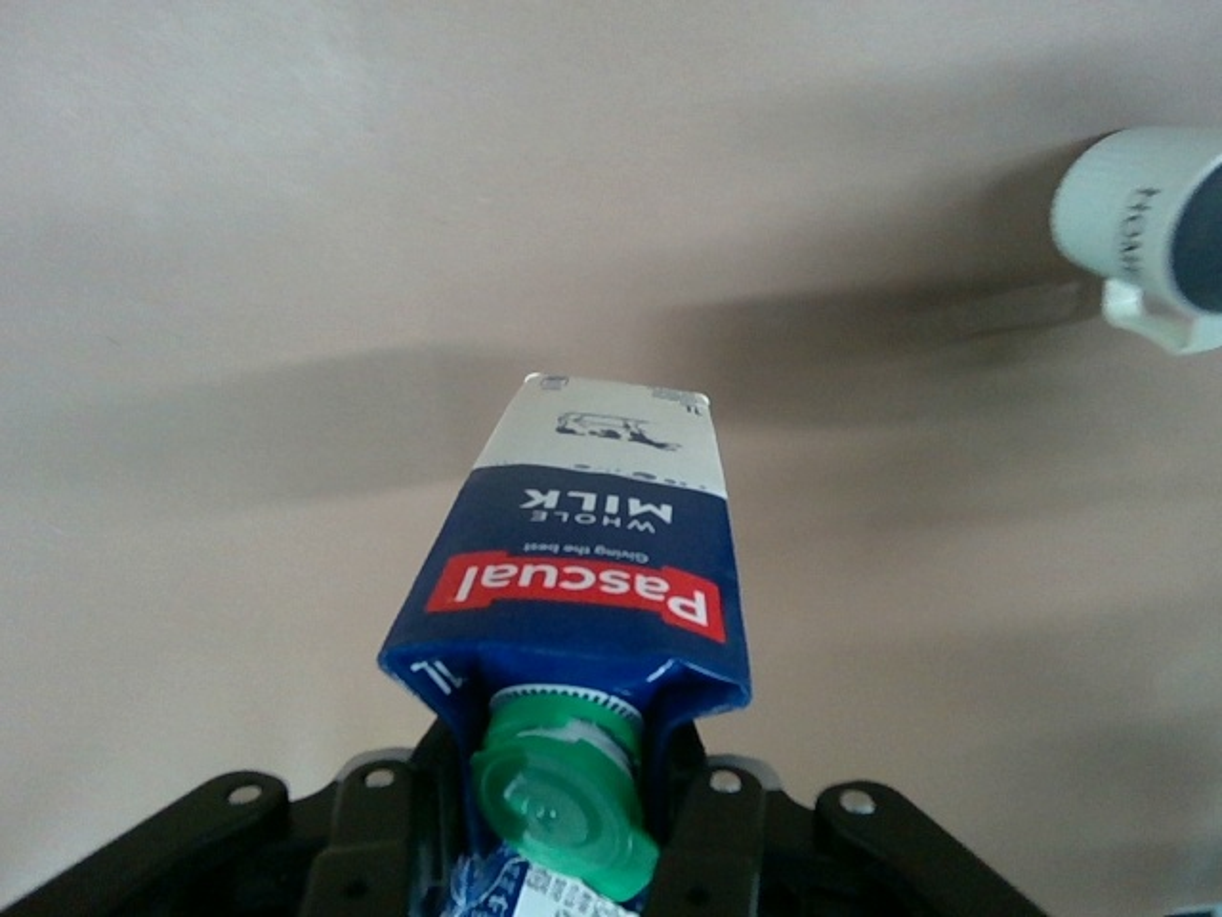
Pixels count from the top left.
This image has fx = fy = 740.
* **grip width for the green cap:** 26 mm
